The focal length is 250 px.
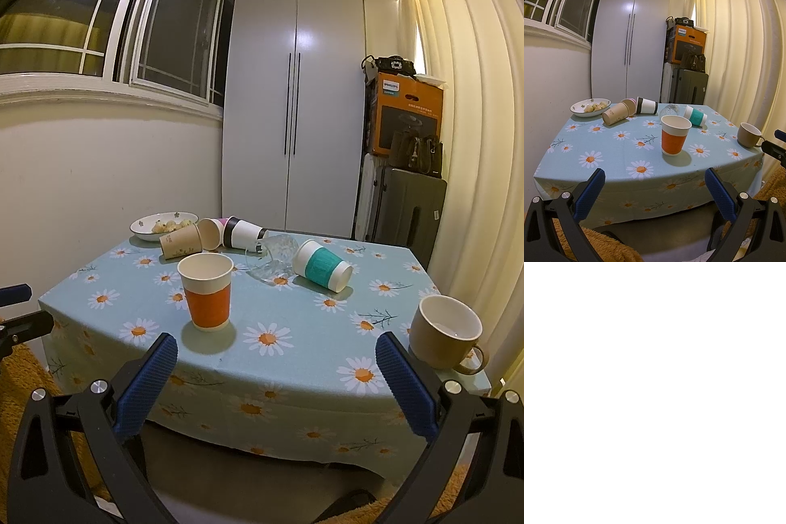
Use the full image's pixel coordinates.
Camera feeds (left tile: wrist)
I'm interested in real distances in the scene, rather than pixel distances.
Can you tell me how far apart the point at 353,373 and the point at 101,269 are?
0.538 meters

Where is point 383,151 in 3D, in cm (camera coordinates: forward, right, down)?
(121.6, 69.9, -65.0)

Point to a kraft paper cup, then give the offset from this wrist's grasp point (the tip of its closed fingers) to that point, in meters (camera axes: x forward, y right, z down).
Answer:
(179, 241), offset (0.383, -0.184, -0.084)

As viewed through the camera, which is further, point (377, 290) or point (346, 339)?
point (377, 290)

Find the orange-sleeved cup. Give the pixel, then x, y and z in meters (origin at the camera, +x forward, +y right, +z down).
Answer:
(207, 296), at (0.292, -0.065, 0.041)

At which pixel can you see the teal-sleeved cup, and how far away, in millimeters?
(322, 266), 410 millimeters

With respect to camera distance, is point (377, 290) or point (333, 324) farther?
point (377, 290)

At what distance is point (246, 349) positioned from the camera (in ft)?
0.980

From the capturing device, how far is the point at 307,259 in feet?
1.397

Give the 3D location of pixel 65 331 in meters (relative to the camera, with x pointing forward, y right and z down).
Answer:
(0.335, -0.362, 0.124)

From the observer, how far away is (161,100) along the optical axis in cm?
93.7

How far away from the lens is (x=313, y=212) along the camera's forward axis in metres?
1.746

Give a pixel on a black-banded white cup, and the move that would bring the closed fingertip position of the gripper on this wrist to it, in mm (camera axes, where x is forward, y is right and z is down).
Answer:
(245, 233), offset (420, -45, -101)

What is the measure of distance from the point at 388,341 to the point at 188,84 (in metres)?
1.657

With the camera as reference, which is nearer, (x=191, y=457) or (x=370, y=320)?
(x=370, y=320)

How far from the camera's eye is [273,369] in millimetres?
268

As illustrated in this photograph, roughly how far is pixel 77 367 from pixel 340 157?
1.755m

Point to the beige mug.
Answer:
(445, 332)

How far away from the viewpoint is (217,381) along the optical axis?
267mm

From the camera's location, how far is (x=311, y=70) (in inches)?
51.72

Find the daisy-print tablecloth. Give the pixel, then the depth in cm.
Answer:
(238, 346), 30.3 cm

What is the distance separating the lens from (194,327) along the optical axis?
33.1cm

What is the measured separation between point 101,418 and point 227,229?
1.697ft
